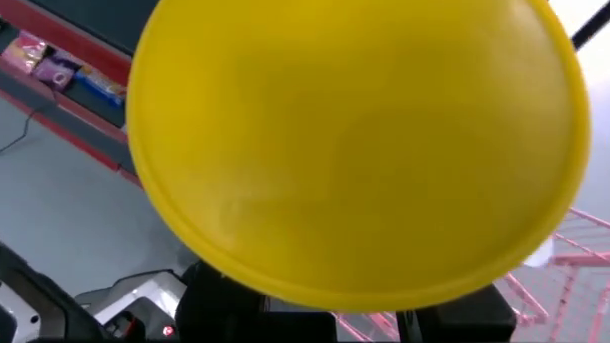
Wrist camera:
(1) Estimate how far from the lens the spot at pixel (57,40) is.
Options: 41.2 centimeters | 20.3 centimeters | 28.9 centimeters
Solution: 41.2 centimeters
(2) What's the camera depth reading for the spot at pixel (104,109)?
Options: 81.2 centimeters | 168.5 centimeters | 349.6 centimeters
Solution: 81.2 centimeters
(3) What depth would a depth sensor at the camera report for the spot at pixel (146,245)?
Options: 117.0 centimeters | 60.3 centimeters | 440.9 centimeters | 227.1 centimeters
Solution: 117.0 centimeters
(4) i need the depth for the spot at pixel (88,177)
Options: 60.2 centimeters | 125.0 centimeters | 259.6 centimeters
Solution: 125.0 centimeters
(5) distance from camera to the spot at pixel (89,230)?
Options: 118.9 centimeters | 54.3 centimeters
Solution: 118.9 centimeters
